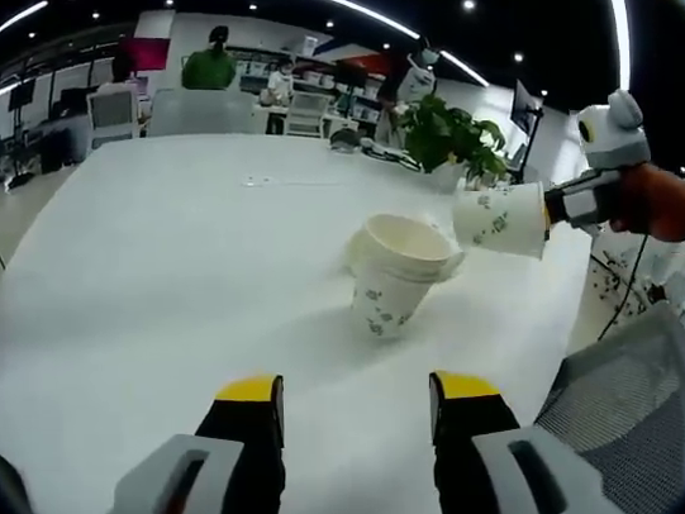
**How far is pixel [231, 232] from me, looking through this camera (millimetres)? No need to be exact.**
349

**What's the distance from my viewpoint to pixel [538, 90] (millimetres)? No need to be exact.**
3469

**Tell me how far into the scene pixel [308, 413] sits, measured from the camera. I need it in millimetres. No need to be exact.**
171

